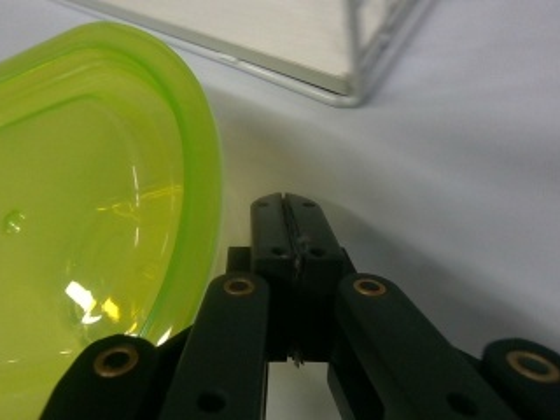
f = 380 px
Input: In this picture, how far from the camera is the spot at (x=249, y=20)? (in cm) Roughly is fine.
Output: The camera is 15 cm from the spot at (x=249, y=20).
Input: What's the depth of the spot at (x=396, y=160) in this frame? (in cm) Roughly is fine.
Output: It's about 13 cm away.
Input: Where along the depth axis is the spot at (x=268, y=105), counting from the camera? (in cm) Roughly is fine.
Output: I'd say 15 cm.
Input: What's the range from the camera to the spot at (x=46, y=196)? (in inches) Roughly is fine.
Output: About 6 in from the camera.
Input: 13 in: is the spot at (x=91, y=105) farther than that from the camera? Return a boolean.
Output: False
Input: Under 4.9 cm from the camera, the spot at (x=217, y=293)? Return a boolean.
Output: False
